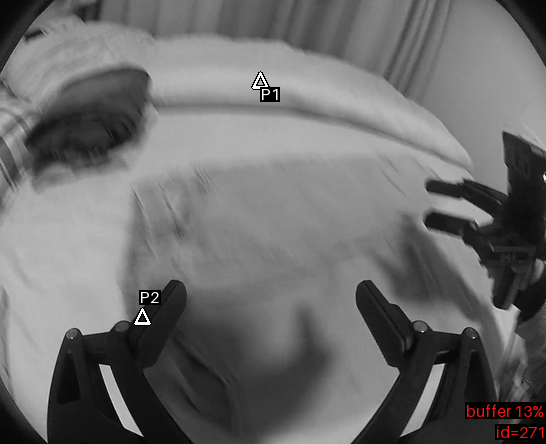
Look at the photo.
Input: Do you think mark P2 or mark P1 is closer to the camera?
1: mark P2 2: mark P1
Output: 1
